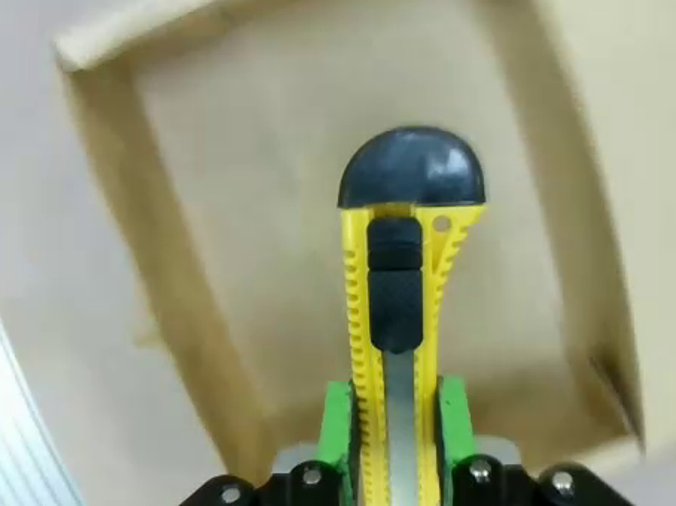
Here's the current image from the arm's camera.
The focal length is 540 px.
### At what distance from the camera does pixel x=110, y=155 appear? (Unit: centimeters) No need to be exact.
21 cm

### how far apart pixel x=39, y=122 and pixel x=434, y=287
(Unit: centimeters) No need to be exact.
26 cm

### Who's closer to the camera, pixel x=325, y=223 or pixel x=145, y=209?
pixel x=145, y=209

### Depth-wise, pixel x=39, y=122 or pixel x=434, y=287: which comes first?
pixel x=434, y=287

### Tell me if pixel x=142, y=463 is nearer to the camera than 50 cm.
yes

